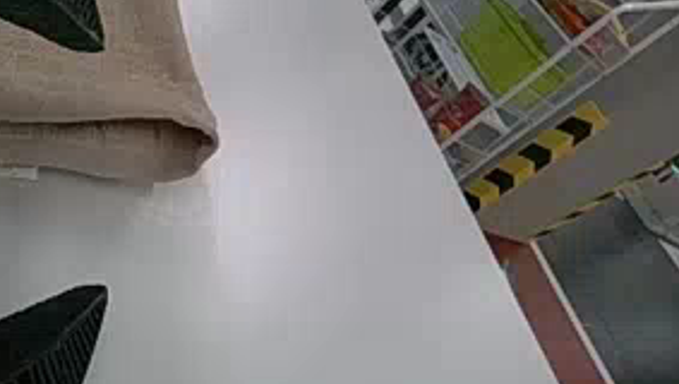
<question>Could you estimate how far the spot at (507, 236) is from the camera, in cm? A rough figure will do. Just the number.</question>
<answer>293</answer>
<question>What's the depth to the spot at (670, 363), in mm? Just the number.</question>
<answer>3828</answer>
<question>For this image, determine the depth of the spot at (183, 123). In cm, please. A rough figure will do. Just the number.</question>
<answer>25</answer>
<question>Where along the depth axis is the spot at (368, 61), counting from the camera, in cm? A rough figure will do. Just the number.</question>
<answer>65</answer>
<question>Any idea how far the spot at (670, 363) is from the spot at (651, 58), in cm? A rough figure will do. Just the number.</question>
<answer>271</answer>
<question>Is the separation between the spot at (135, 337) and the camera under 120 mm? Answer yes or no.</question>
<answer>No</answer>
